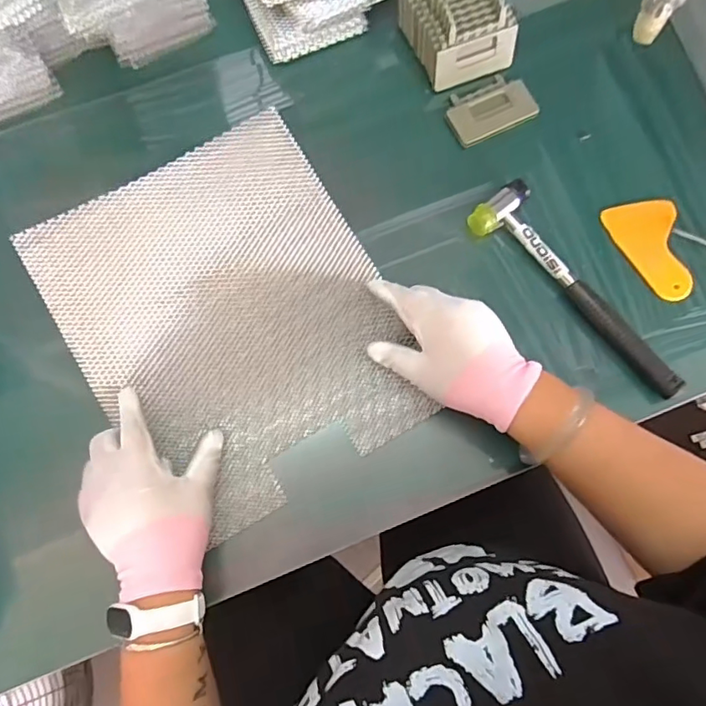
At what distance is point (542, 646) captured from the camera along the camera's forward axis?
267mm

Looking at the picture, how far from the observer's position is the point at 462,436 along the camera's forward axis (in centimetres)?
54.0

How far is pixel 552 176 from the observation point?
2.777 feet

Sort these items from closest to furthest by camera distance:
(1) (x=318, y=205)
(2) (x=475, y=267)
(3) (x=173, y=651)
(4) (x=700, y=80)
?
(3) (x=173, y=651) < (1) (x=318, y=205) < (4) (x=700, y=80) < (2) (x=475, y=267)

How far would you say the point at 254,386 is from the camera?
0.482 meters

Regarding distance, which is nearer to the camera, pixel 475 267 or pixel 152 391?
pixel 152 391

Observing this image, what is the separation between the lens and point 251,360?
19.25 inches

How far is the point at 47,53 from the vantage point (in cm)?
53.2

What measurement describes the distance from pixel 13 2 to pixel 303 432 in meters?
0.410

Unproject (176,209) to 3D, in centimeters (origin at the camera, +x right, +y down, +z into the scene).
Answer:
(-16.8, -13.5, 50.7)

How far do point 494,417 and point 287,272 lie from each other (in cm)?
23.0

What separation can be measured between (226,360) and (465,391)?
21.6 cm

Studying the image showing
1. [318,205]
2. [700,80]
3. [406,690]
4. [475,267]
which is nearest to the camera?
[406,690]

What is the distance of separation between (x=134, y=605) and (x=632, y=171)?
2.439 ft

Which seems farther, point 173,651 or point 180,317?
point 180,317

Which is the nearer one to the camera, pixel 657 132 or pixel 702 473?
pixel 702 473

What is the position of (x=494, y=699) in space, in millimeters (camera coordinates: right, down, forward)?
(71, 174, 260)

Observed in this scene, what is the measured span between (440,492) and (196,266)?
328 millimetres

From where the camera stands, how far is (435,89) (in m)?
0.567

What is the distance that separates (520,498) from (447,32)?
50.7 cm

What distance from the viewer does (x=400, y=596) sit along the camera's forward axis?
1.093 ft

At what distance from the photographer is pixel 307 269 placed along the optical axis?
508 mm

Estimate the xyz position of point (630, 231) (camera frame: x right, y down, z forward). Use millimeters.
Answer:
(261, -114, 531)
